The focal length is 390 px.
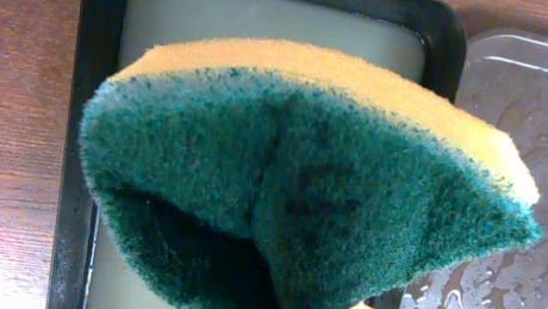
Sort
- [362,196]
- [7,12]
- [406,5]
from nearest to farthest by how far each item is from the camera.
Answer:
1. [362,196]
2. [406,5]
3. [7,12]

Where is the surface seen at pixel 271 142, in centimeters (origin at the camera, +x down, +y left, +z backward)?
(-0.2, 0.0, -6.0)

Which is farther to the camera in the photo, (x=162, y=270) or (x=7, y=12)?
(x=7, y=12)

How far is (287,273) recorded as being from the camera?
0.068m

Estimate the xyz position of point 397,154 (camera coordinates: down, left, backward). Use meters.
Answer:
(0.000, -0.018, -0.056)

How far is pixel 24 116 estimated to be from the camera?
23.6 cm

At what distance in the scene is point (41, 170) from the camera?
0.239 meters

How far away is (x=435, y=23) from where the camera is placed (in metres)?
0.209

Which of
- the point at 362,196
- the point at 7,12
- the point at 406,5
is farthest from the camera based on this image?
the point at 7,12

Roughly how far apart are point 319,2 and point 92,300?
224 mm

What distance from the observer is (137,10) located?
0.745ft

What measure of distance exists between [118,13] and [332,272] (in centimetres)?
20.6

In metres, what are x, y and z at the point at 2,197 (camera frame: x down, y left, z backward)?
(0.026, 0.159, -0.240)

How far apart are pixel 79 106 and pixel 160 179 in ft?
0.522

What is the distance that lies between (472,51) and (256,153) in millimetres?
224

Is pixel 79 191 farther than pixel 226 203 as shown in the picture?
Yes

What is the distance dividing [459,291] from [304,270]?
234mm

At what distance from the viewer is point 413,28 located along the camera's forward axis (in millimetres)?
226

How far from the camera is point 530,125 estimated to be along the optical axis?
242mm

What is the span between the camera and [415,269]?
0.067 m

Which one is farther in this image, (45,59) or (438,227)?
(45,59)

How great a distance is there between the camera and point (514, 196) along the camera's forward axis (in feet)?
0.184

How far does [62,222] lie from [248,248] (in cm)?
16.2
